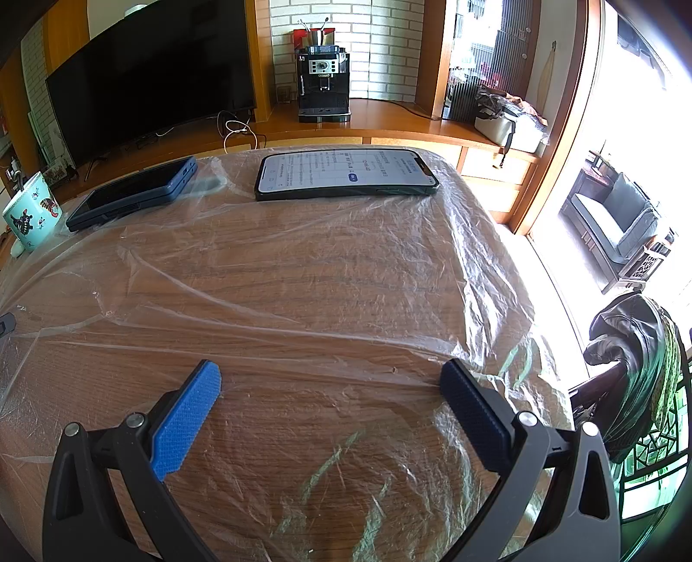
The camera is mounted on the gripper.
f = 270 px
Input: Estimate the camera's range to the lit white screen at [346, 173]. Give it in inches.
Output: I'd say 7.6 in.
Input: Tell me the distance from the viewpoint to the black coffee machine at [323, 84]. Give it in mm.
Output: 865 mm from the camera.
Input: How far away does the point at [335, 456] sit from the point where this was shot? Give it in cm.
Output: Looks like 9.2 cm.
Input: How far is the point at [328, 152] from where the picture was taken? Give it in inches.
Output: 8.5 in from the camera.
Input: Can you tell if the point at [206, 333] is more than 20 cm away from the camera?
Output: No
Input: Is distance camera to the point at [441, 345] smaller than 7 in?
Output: Yes
